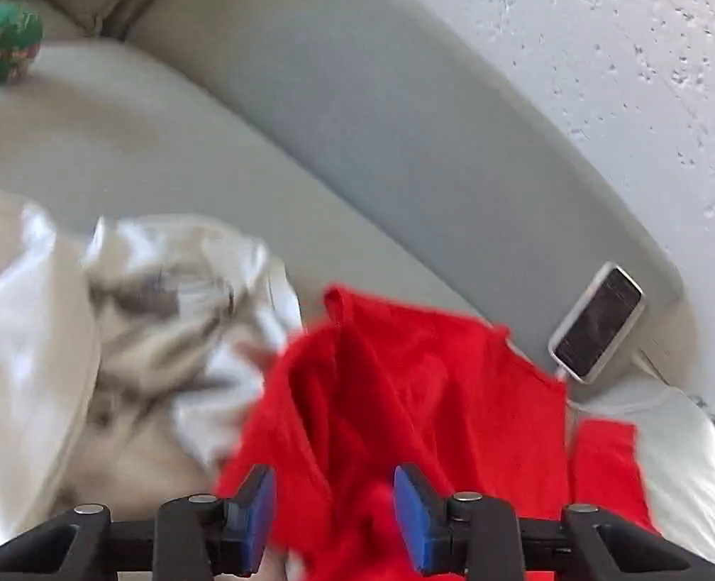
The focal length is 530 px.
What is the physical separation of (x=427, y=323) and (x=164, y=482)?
0.375m

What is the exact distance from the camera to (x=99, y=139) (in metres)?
0.432

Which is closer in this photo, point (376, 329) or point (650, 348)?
point (376, 329)

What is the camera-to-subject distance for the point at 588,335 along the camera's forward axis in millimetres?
684

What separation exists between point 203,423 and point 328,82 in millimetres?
546

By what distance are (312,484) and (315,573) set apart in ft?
0.151

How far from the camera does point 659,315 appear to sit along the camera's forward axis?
27.69 inches

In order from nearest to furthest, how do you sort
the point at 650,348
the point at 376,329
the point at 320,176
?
the point at 376,329 → the point at 320,176 → the point at 650,348

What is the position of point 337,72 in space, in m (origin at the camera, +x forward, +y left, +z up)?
(0.660, 0.025, 0.292)

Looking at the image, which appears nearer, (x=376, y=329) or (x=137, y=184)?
(x=137, y=184)

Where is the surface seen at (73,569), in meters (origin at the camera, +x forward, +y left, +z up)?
(0.063, 0.043, -0.041)

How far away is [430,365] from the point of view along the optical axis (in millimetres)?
511

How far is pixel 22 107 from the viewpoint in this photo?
0.393 meters

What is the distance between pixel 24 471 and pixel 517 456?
470 millimetres

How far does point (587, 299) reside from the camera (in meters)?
0.682

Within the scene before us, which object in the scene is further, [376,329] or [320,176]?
[320,176]

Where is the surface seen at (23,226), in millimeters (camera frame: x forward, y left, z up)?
(225, 167, 36)

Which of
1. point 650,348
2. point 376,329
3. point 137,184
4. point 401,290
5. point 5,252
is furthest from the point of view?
point 650,348

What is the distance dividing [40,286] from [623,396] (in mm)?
751

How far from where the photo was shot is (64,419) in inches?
7.17

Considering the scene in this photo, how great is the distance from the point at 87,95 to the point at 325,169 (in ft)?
1.038

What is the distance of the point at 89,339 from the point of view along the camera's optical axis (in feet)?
0.720

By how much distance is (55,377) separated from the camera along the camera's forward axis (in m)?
0.190
